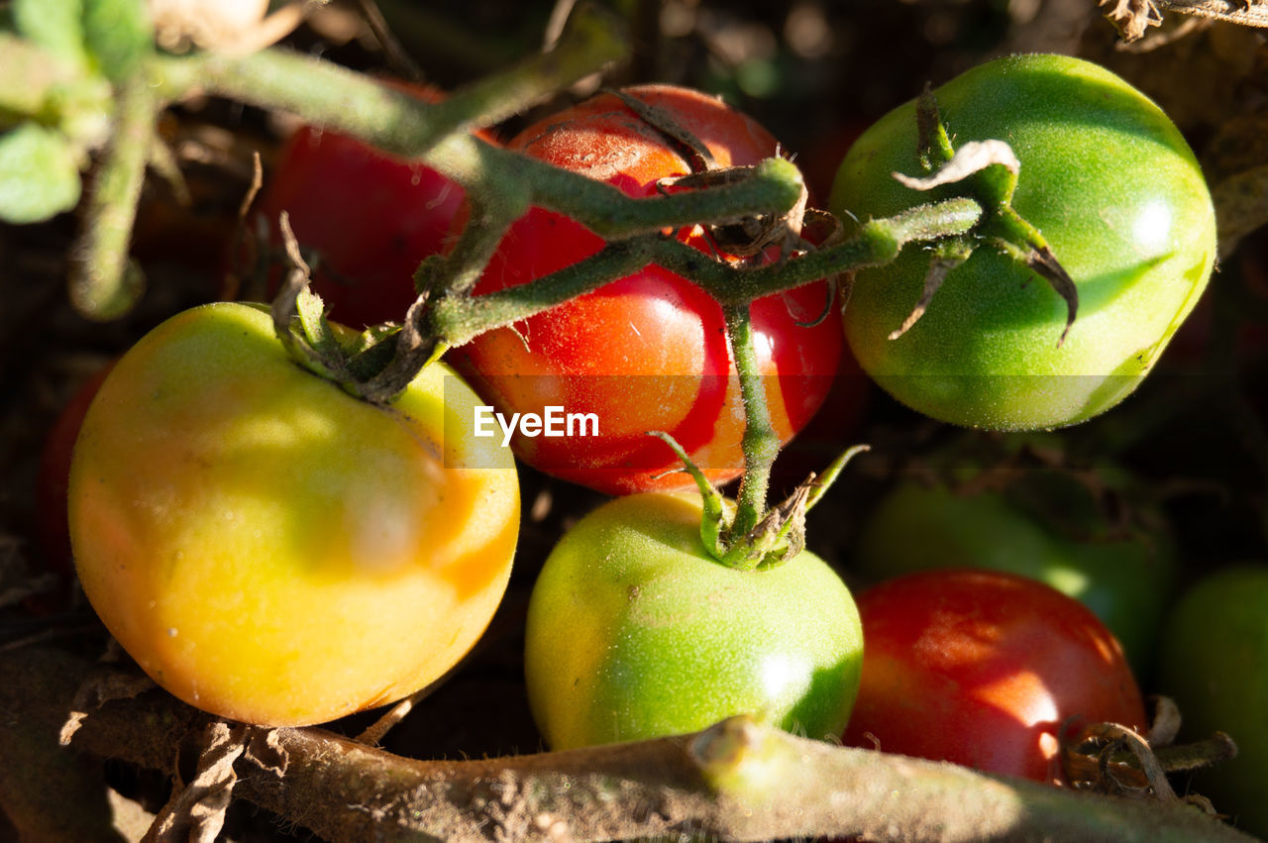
The real-world width of the tomato at (283, 524) is close to 0.057 m.
The tomato cluster at (632, 597) lies at a distance from the green stem at (695, 267) of about 0.046 m.
The dark red tomato at (641, 317) is roughly 0.054 m across.
The dark red tomato at (641, 317) has a depth from the camera of 0.223 m.
In the real world, the longest dimension of the tomato cluster at (632, 597) is about 0.152 m.
